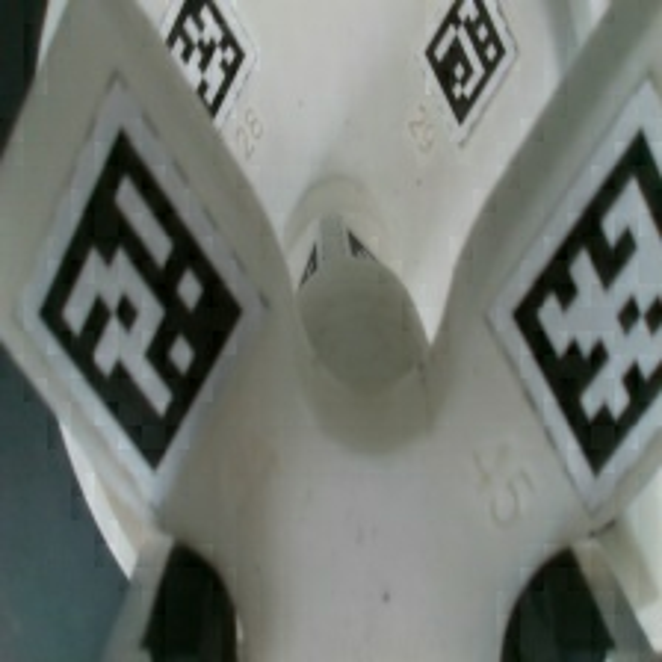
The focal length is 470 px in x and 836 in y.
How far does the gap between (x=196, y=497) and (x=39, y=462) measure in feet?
0.491

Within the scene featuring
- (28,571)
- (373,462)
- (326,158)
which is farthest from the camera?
(28,571)

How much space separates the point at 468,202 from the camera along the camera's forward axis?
167mm

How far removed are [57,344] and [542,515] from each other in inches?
2.72

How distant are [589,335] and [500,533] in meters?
0.021

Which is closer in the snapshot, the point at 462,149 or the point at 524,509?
the point at 524,509

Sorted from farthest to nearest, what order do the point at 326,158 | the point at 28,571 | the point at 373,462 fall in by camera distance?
the point at 28,571, the point at 326,158, the point at 373,462

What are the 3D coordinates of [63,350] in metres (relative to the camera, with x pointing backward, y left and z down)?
(-0.061, 0.035, 0.002)

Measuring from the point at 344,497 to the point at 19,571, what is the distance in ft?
0.611

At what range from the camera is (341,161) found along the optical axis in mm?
163

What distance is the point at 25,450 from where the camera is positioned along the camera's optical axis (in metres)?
0.181

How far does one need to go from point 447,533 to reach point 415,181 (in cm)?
10.7

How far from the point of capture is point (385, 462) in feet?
0.223

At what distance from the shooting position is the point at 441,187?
16.7cm

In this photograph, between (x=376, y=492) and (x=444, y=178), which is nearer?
(x=376, y=492)

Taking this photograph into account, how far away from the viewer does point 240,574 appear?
0.073 meters

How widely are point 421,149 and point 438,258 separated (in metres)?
0.023

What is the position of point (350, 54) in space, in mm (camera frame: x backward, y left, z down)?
(-156, -5, -51)

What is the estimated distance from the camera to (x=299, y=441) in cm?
6.7

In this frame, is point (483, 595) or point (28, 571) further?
point (28, 571)

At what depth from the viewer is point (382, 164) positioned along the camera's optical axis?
0.539 feet

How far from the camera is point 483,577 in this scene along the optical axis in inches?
2.87

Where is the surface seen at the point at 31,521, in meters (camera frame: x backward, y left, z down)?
(-0.188, 0.123, 0.044)
